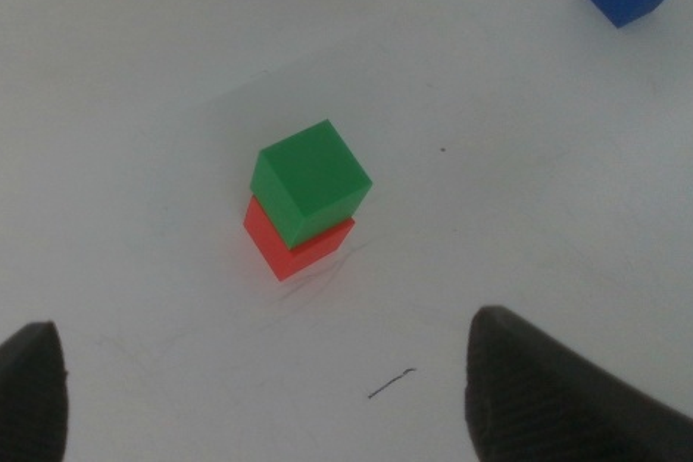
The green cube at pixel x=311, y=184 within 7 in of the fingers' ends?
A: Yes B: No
B
